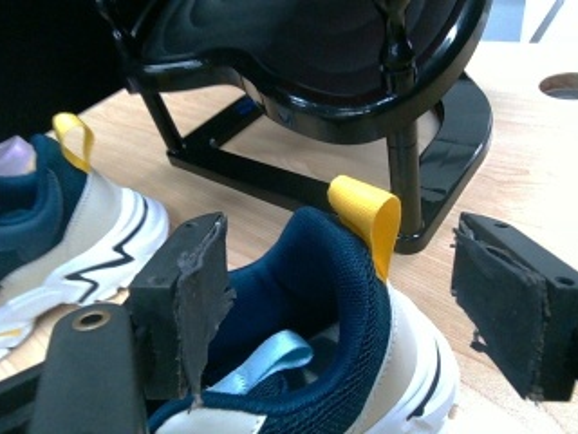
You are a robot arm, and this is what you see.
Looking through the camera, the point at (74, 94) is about 57.8 cm away.
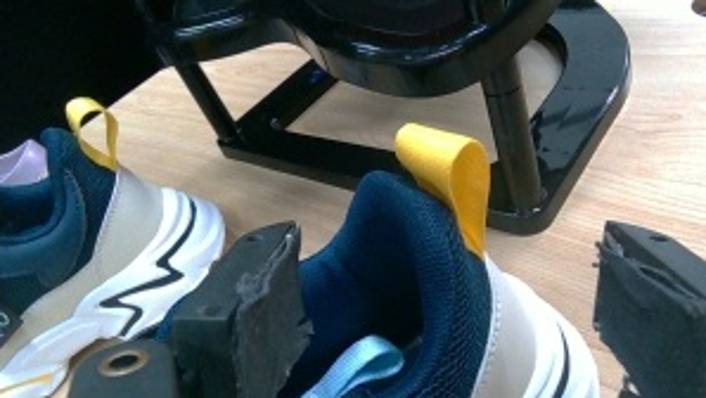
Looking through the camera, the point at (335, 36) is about 22.1 cm away.
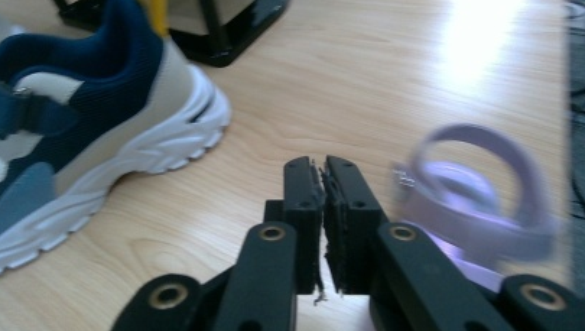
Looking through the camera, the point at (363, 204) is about 8.0 cm away.
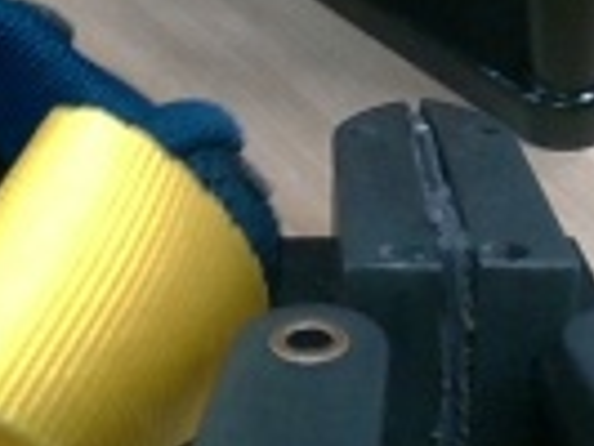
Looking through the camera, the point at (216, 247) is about 8.9 cm away.
